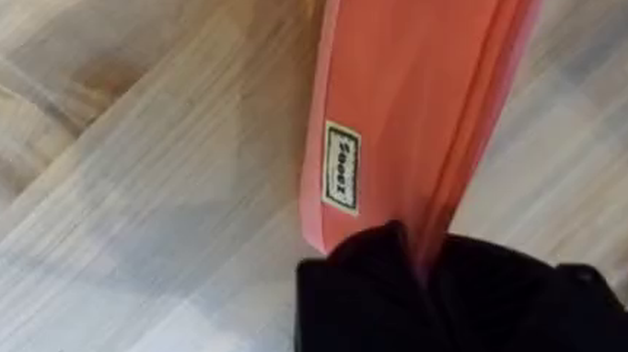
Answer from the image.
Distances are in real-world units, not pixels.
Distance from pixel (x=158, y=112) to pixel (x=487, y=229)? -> ~200 mm
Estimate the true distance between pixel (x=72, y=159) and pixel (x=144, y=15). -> ~66 mm
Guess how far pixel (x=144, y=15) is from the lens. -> ~208 mm
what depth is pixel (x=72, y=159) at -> ~217 mm
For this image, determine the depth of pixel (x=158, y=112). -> ~223 mm
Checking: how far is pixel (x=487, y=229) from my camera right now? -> ~316 mm
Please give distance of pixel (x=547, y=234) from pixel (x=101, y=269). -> ~262 mm
